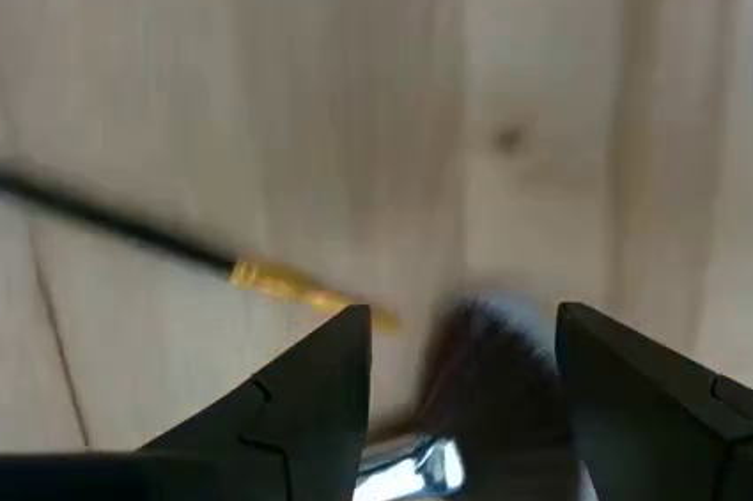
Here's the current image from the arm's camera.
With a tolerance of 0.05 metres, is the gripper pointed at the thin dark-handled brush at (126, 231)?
no
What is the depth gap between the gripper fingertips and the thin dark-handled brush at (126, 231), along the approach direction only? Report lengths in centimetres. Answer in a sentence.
Looking down the gripper's axis, the fingertips are behind the thin dark-handled brush at (126, 231) by 1.9 centimetres.
